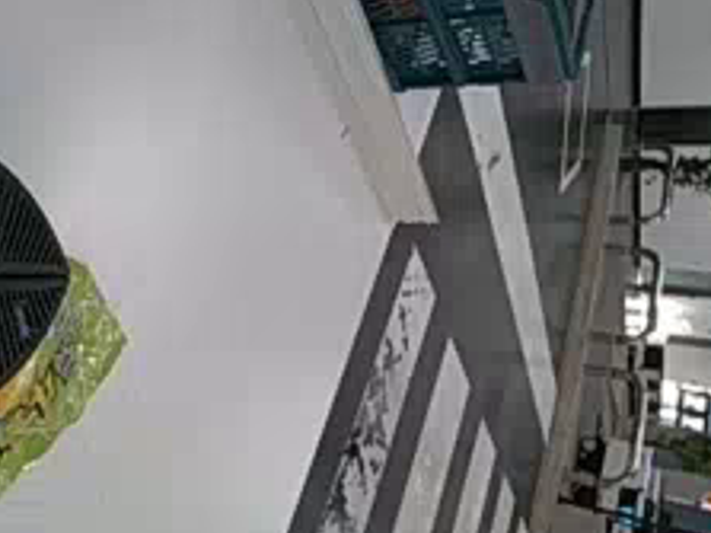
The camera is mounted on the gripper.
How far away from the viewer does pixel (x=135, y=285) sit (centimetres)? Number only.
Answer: 36.0
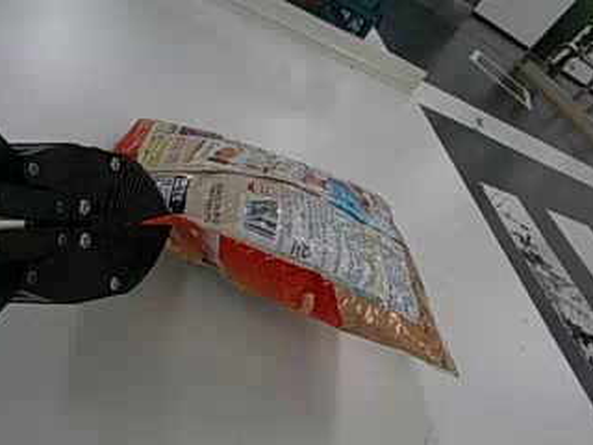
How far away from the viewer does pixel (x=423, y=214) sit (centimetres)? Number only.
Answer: 45.8
